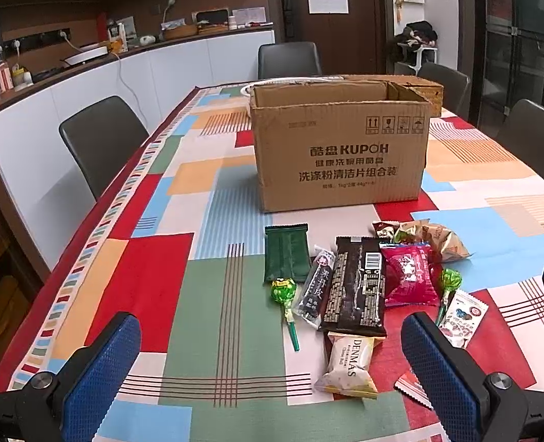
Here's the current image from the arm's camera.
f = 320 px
Need depth of the spot at pixel column 211, row 213 from the camera.
Answer:
Roughly 45.9 cm.
Let me know the depth of the spot at pixel column 456, row 22.
Answer:
Roughly 157.4 cm.
How far is the spot at pixel column 351, row 400 from me, looking through this camera?
Answer:
Roughly 21.8 cm.
How far are the spot at pixel column 376, row 162 and the spot at pixel column 211, row 213 from each other?
Answer:
Roughly 24.4 cm.
Ranking the spot at pixel column 376, row 162 and the spot at pixel column 159, row 28 by distance from the camera, which comes out farther?
Answer:
The spot at pixel column 159, row 28.
